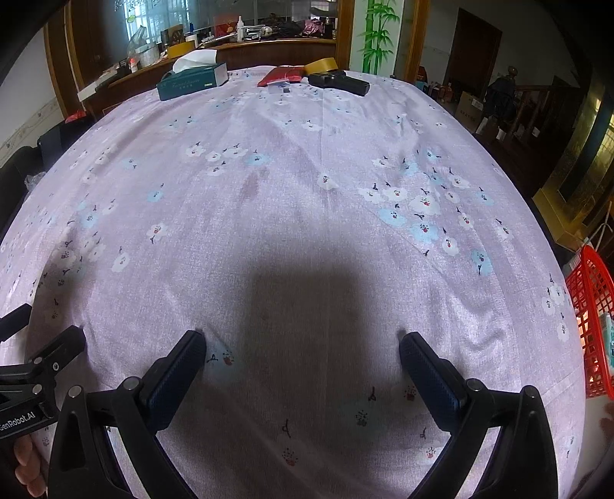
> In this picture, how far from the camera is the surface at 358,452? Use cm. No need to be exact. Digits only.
8
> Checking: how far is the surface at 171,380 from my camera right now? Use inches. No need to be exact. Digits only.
3
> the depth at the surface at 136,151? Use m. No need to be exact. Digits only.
0.22
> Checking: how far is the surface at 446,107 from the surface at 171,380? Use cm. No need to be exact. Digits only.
420
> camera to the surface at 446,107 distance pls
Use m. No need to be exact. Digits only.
2.53
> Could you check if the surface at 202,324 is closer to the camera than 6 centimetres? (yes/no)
No
